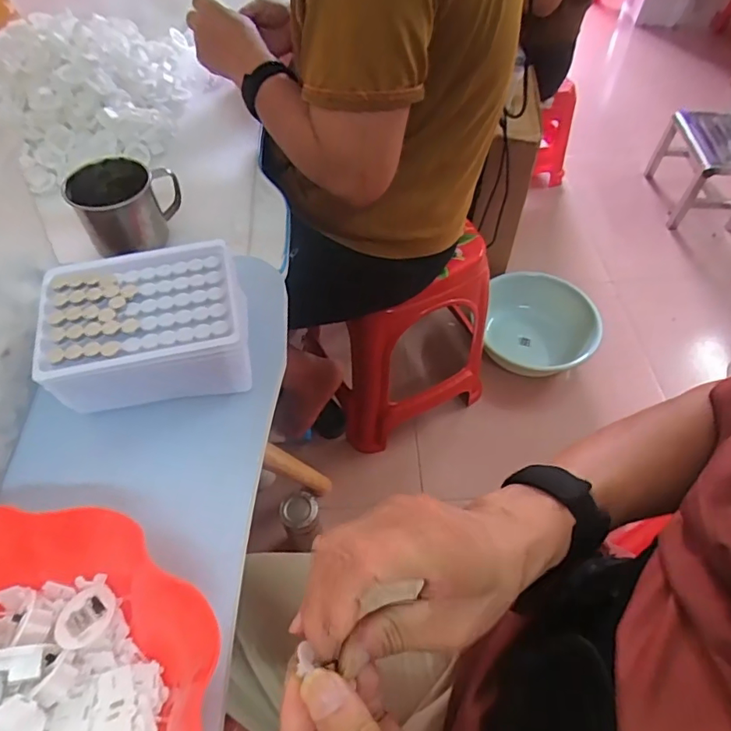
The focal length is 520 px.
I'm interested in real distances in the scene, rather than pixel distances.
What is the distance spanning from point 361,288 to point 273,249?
175mm

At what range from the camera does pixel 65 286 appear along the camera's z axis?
36.5cm

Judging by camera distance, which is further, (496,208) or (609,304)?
(609,304)

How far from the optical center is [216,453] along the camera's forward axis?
1.248 ft

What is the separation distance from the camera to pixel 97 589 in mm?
293

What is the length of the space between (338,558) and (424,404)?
84.0cm

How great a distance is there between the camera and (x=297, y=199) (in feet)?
2.285

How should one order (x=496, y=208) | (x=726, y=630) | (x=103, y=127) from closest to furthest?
(x=726, y=630) → (x=103, y=127) → (x=496, y=208)

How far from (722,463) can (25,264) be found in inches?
19.62

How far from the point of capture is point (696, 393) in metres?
0.398

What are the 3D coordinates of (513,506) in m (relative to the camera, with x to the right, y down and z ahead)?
(0.092, 0.087, 0.322)

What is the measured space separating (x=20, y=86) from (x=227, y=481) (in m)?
0.572

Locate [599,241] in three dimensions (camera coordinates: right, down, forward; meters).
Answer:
(0.836, -0.441, 1.846)

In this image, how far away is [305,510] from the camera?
867mm

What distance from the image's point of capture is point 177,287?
0.371 metres

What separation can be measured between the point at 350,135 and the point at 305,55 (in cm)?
9.6

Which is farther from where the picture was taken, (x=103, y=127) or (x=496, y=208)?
(x=496, y=208)

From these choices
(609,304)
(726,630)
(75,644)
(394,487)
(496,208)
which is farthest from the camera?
(609,304)

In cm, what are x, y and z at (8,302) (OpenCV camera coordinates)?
(-27.4, -4.8, 39.7)

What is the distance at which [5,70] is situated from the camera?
61.1 centimetres

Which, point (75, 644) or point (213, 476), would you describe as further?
point (213, 476)

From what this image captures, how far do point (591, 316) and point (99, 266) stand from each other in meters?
1.153

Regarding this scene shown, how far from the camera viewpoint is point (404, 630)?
25.6 centimetres
